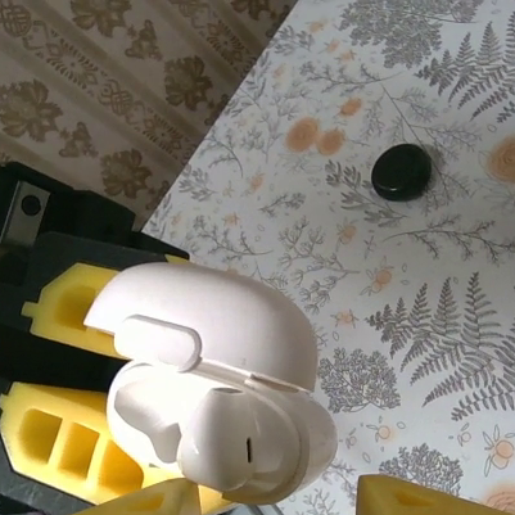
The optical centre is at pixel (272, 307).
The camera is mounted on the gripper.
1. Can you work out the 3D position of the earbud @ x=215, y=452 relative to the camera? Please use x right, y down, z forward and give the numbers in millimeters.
[-9, 23, 79]
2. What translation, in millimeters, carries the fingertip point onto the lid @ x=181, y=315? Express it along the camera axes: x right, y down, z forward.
[-15, -34, -14]
